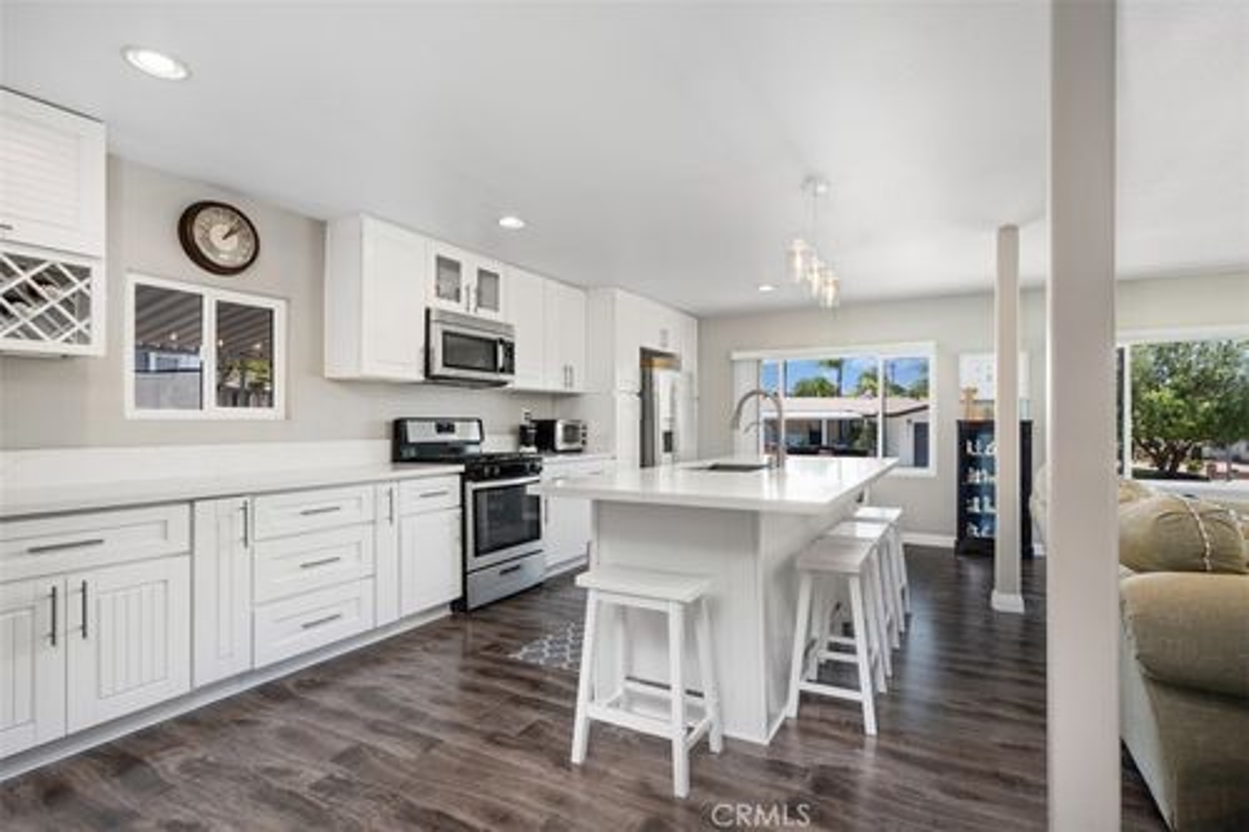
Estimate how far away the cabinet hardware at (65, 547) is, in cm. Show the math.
Endpoints: (26, 551), (104, 540)
Physical size ≈ 27.0 cm
Size in the image = √((104 − 26)² + (551 − 540)²) = 79 px
Focal length ≈ 590 px
Depth = focal length × physical size / size in the image = 590 × 27.0 / 79 = 201.6 cm
